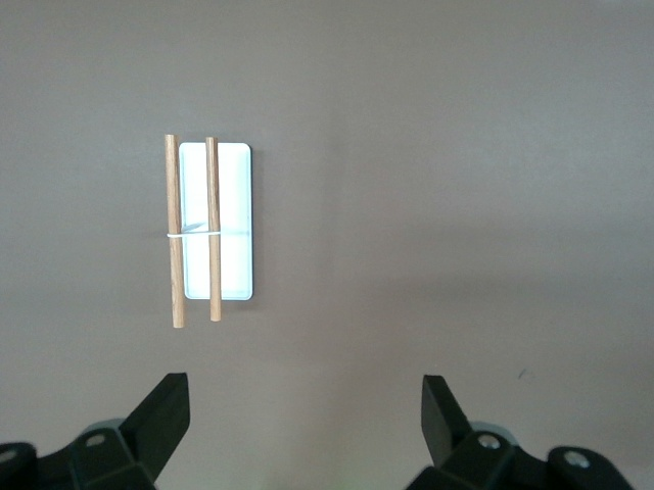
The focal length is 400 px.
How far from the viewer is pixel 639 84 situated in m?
0.589

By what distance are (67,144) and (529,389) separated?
83.6 centimetres

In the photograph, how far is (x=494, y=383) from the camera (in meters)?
0.660

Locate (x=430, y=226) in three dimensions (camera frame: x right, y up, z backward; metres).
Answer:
(0.157, 0.036, -0.618)

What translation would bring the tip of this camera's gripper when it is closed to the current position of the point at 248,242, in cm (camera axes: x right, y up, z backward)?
(-11.5, 7.3, -44.8)

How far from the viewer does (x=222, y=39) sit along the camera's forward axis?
1.883ft

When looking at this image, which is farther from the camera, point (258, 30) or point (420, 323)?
point (420, 323)

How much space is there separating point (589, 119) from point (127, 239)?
28.91 inches

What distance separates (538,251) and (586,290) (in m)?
0.106

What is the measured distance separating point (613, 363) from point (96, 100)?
3.030 ft

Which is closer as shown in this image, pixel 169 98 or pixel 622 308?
pixel 169 98

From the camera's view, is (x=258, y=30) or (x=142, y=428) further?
(x=258, y=30)

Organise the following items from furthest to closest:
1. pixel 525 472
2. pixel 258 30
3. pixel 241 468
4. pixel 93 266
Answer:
pixel 241 468 → pixel 93 266 → pixel 258 30 → pixel 525 472

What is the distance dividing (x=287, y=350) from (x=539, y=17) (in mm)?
633

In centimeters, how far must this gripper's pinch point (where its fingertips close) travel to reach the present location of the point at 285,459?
59.9

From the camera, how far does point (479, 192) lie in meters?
0.611

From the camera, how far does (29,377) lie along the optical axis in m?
0.650

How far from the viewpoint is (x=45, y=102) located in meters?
0.585

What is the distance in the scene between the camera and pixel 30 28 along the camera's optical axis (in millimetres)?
570

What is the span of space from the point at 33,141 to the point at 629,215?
929 millimetres

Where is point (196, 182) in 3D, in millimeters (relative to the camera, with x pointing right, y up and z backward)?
(-202, 102, -598)

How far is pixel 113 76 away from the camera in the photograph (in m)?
0.580

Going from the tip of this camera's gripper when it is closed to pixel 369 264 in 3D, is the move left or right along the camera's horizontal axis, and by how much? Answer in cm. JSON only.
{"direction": "right", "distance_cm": 7.2}

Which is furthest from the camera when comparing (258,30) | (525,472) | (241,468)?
(241,468)

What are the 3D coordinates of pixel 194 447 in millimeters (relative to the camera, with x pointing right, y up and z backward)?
(-232, -340, -673)

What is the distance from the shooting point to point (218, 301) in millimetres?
533

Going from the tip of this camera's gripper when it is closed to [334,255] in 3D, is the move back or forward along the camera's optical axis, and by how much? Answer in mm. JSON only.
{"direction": "forward", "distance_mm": 460}
